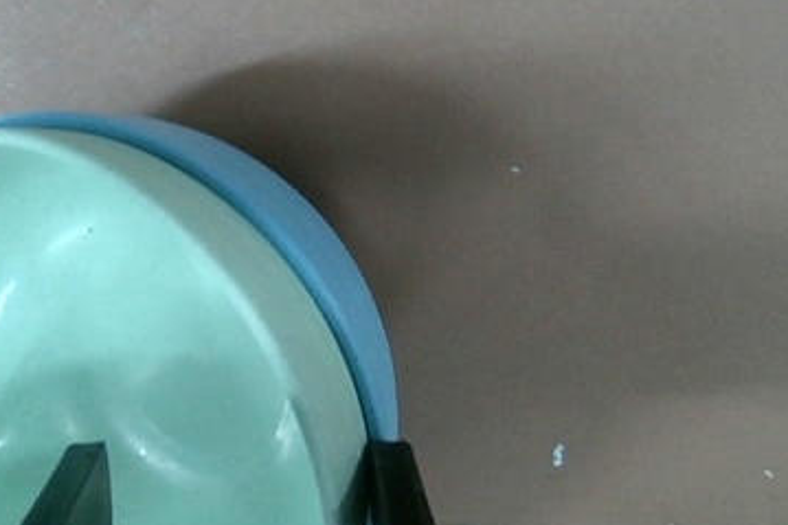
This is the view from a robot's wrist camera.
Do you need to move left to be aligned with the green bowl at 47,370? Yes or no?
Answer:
Yes
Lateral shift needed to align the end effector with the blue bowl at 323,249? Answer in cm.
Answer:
Around 1.7 centimetres right.
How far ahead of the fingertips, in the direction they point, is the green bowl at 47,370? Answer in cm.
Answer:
5.3 centimetres or so.
